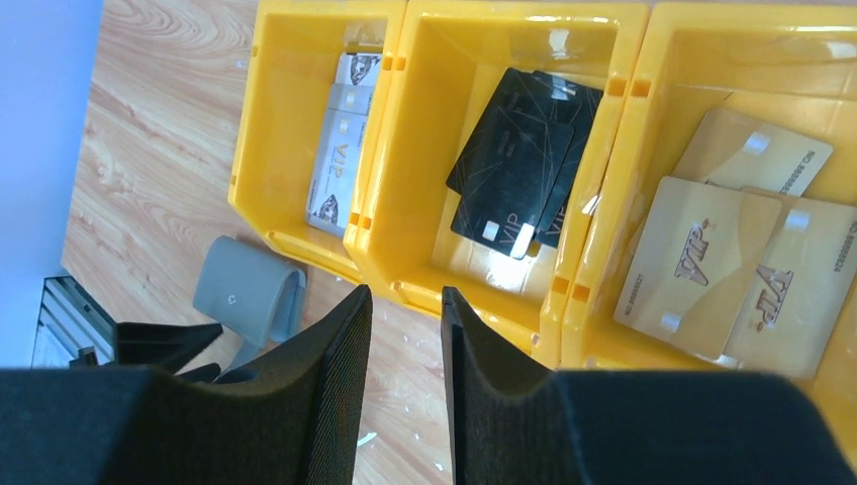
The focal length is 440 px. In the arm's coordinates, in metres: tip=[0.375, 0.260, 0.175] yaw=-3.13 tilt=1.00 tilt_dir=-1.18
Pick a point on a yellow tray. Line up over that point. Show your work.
Yellow tray: pixel (757, 60)
Going straight down, the gripper lands at: (527, 277)
Gap right in the image ≈ 0.112 m
Gap up in the image ≈ 0.098 m
Image right, in the arm's axes = (cos(yaw), sin(yaw)) = (cos(-3.13), sin(-3.13)) = (-1.000, -0.012)
Image up, in the arm's axes = (-sin(yaw), cos(yaw)) = (0.012, -1.000)
Move = gap right × image right + gap up × image up = 0.112 × (-1.000, -0.012) + 0.098 × (0.012, -1.000) = (-0.111, -0.099) m
Target = tip + move = (0.375, 0.260) + (-0.111, -0.099) = (0.264, 0.161) m
Length of the move = √((-0.111)² + (-0.099)²) = 0.149 m
Lined up before the move (within 0.02 m)? 0.149 ≥ 0.02, so no
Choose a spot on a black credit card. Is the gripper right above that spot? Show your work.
Black credit card: pixel (525, 143)
Going straight down, the gripper lands at: (527, 277)
Gap right in the image ≈ 0.002 m
Gap up in the image ≈ 0.082 m
Image right, in the arm's axes = (cos(yaw), sin(yaw)) = (cos(-3.13), sin(-3.13)) = (-1.000, -0.012)
Image up, in the arm's axes = (-sin(yaw), cos(yaw)) = (0.012, -1.000)
Move = gap right × image right + gap up × image up = 0.002 × (-1.000, -0.012) + 0.082 × (0.012, -1.000) = (-0.001, -0.082) m
Target = tip + move = (0.375, 0.260) + (-0.001, -0.082) = (0.374, 0.178) m
Length of the move = √((-0.001)² + (-0.082)²) = 0.082 m
Lined up (within 0.02 m)? 0.082 ≥ 0.02, so no
